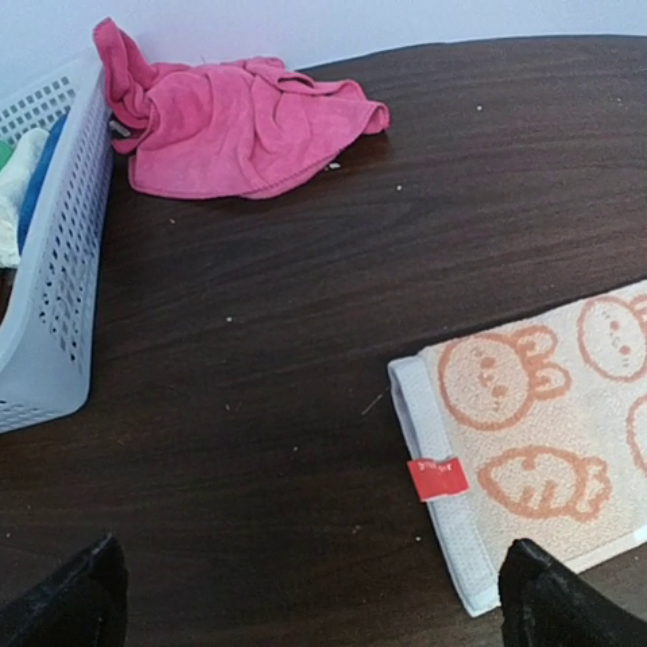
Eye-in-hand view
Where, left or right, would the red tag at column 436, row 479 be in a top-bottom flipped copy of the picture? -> right
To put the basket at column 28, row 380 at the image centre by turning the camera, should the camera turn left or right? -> left
